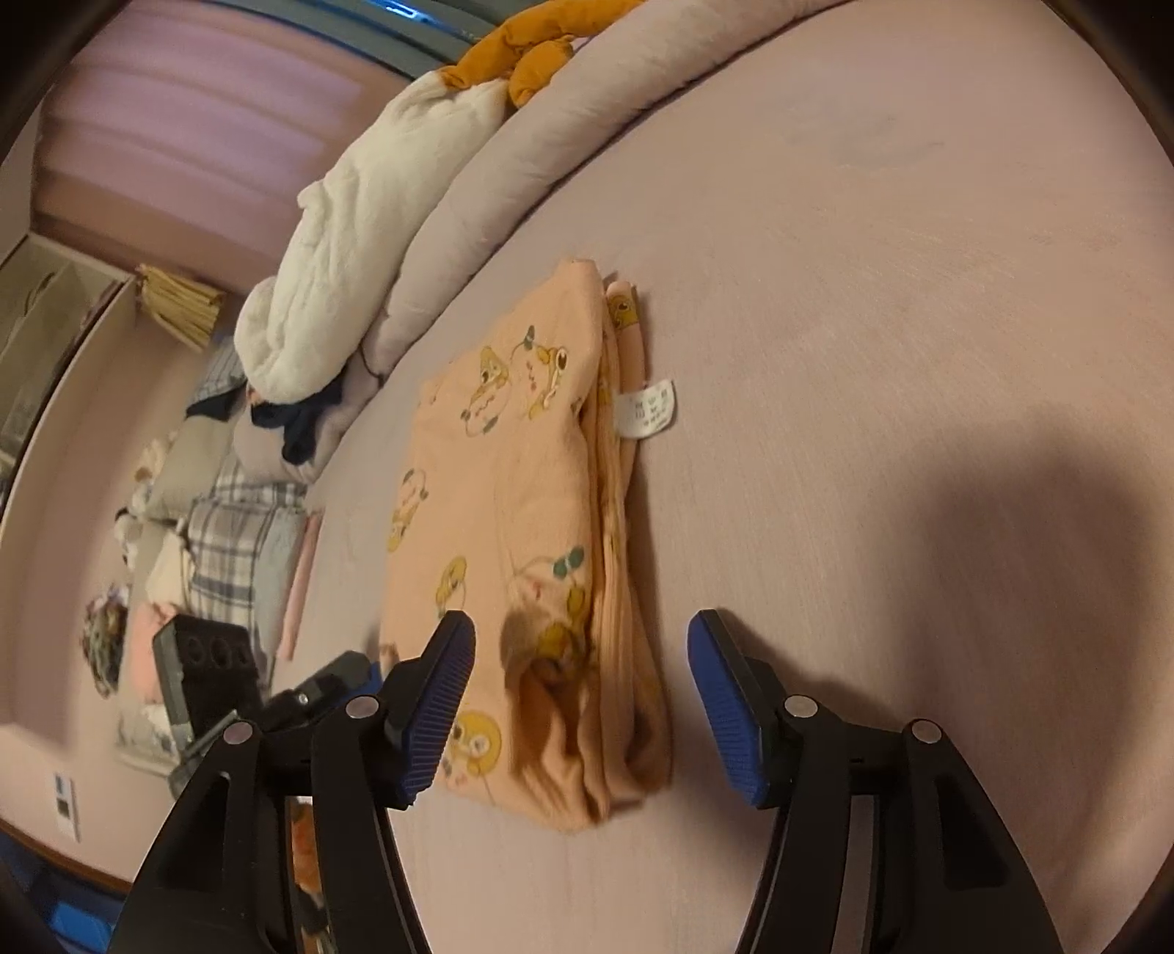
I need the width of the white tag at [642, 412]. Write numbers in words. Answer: twenty-two millimetres
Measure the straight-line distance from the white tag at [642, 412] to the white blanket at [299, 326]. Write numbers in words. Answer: five hundred forty-eight millimetres
